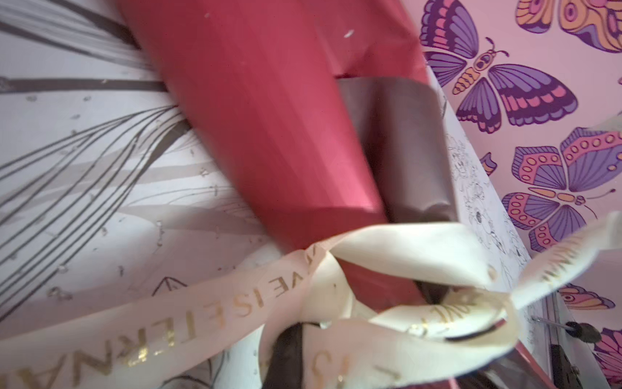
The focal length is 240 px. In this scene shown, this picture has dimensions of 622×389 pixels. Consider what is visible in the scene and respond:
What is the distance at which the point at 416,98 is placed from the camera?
101mm

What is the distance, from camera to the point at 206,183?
0.12 m

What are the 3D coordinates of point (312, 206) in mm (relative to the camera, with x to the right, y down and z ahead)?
(0, 4, 98)

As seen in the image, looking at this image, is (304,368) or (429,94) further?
(429,94)

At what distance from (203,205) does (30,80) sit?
0.08m

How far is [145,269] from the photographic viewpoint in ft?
0.31

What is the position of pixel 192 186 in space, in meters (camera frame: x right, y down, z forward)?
(-0.056, -0.004, 0.114)

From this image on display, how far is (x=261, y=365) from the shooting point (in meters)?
0.09

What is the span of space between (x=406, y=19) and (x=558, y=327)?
589 millimetres

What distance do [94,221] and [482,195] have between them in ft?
1.67

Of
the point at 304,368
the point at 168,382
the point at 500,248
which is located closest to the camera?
the point at 304,368

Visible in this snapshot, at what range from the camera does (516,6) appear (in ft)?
1.44

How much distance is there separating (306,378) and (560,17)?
2.065 ft

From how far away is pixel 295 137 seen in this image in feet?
0.30

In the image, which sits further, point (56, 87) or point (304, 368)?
point (56, 87)

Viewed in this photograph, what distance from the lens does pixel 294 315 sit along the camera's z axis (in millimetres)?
83

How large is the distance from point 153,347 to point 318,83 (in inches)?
4.10

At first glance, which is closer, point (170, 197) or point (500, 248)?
point (170, 197)

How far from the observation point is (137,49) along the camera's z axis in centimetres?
11.6

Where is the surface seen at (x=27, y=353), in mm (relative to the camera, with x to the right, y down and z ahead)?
(-80, 42, 68)

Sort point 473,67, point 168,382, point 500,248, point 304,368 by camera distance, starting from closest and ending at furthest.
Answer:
point 304,368 < point 168,382 < point 500,248 < point 473,67

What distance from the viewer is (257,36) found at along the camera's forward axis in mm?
82
